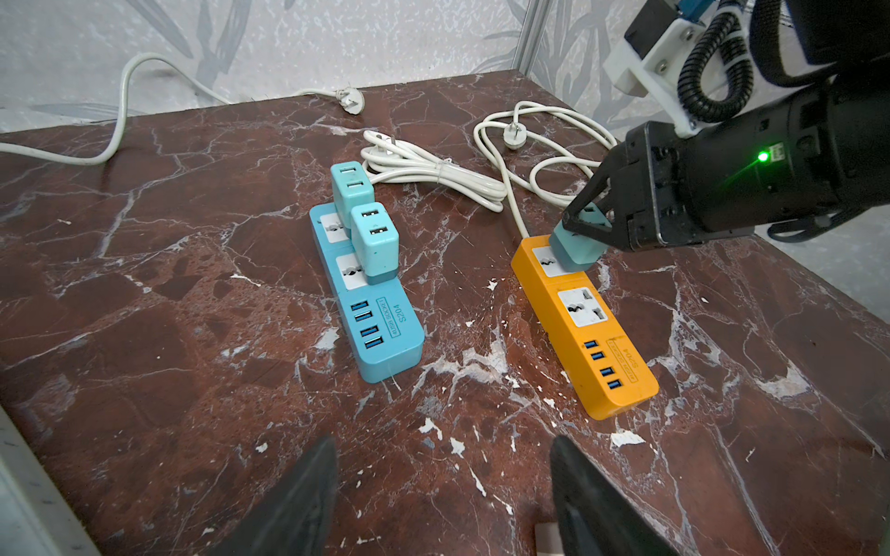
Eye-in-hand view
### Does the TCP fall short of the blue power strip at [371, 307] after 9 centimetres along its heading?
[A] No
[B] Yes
[B]

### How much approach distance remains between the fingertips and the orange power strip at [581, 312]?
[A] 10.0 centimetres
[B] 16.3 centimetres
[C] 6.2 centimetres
[B]

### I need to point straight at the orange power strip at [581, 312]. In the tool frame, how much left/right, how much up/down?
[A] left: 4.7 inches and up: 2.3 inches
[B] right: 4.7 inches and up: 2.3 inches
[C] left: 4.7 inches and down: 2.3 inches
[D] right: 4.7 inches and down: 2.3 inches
[D]

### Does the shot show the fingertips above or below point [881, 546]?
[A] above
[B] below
[A]

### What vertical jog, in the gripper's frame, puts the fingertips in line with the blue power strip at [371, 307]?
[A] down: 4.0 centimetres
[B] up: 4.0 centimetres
[A]

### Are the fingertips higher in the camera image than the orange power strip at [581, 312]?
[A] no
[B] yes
[A]

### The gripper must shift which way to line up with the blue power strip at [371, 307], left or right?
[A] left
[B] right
[A]

